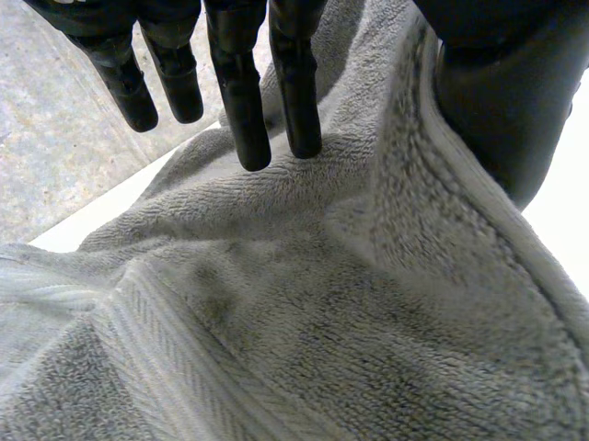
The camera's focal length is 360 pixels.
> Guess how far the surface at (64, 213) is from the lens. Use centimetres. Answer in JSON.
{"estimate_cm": 58.2}
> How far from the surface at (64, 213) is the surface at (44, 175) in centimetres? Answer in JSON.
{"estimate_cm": 6.5}
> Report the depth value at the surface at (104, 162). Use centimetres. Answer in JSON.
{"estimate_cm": 60.5}
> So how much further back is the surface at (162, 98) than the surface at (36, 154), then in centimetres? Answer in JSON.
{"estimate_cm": 9.2}
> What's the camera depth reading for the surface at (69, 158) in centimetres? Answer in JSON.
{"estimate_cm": 57.5}
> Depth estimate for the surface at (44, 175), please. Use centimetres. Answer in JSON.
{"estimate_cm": 55.8}
